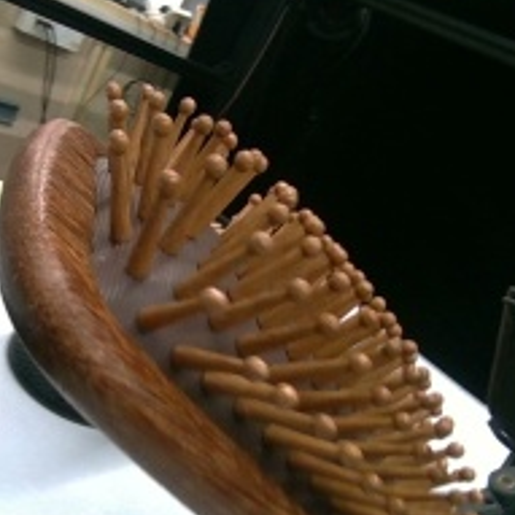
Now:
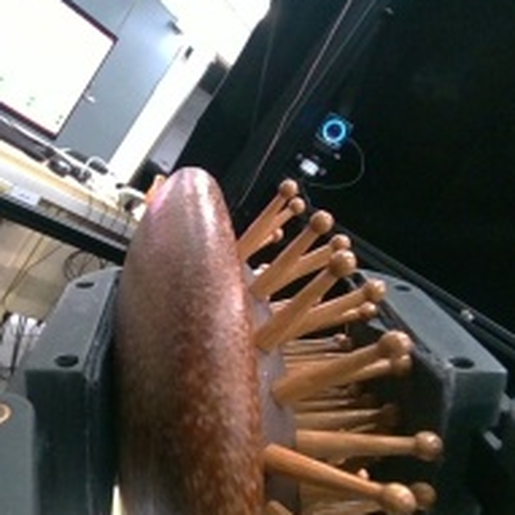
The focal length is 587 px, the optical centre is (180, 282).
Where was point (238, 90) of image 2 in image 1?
out of view
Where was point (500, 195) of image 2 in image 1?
out of view
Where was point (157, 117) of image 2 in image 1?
out of view
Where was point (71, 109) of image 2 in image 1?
out of view
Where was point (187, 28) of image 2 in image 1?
out of view
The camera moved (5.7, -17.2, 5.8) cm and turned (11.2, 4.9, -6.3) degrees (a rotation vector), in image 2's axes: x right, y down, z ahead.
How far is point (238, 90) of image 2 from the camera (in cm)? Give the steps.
In image 1: out of view, so can't triangulate
Estimated depth: about 139.1 cm
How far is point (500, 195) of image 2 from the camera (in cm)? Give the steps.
In image 1: out of view, so can't triangulate
Estimated depth: about 119.1 cm
